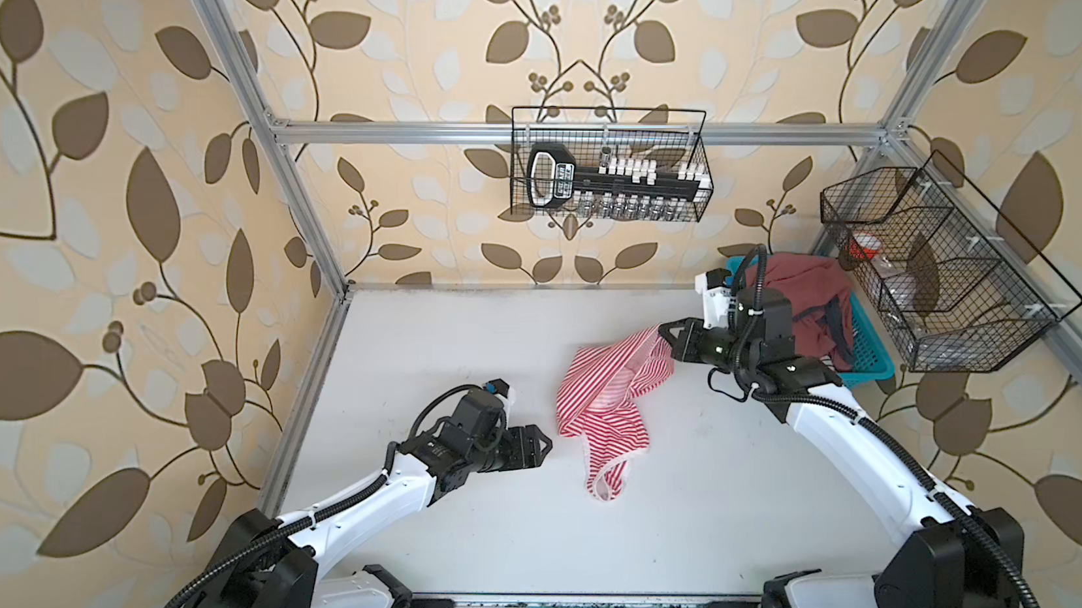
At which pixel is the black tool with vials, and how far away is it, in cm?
(612, 184), 85.1 cm
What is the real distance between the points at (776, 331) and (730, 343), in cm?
8.0
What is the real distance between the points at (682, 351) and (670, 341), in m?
0.072
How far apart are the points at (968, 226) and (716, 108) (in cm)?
45.3
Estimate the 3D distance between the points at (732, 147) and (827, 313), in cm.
43.2
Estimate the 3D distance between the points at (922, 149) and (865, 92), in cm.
14.7
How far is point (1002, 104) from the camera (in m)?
0.713
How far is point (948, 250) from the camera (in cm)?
77.0
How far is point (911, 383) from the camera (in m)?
0.907
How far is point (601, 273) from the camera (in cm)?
124.3
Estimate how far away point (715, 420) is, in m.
0.981
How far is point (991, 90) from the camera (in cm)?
73.8
